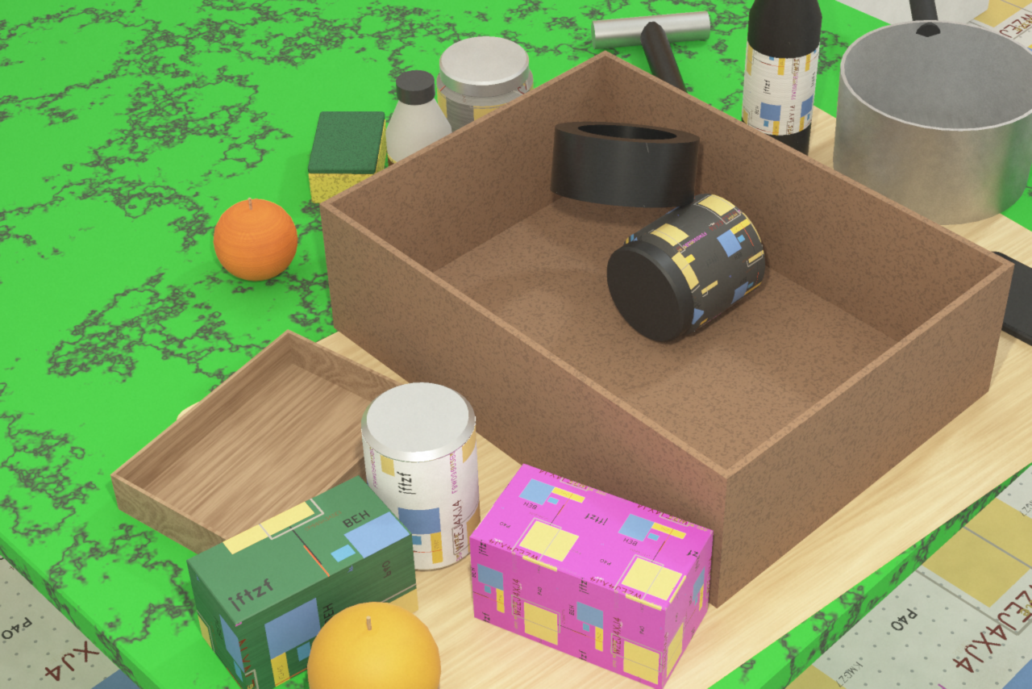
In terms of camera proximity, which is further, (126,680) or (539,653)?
(126,680)

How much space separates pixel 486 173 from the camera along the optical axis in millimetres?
1417

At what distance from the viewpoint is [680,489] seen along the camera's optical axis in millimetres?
1126

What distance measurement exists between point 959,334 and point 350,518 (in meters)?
0.439

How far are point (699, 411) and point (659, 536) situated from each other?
0.213m

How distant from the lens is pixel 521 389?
1.215 metres

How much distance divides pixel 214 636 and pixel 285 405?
23.7 centimetres

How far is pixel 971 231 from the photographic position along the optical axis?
4.787 ft

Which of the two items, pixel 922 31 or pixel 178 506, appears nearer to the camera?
pixel 178 506

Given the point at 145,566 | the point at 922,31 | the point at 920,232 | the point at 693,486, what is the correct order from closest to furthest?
1. the point at 693,486
2. the point at 145,566
3. the point at 920,232
4. the point at 922,31

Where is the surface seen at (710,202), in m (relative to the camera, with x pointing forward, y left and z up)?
(1.347, -0.148, 0.108)

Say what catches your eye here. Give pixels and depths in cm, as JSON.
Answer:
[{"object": "box", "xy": [299, 580], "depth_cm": 108.8}, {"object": "jar", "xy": [686, 268], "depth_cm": 130.5}]

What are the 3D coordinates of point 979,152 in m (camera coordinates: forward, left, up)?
(1.419, -0.371, 0.153)

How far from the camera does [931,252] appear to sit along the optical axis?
4.202 ft

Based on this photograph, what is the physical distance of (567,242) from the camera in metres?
1.455

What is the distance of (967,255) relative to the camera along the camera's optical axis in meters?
1.256

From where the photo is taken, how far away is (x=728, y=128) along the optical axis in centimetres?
138.2

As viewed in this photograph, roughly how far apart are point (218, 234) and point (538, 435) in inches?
13.45
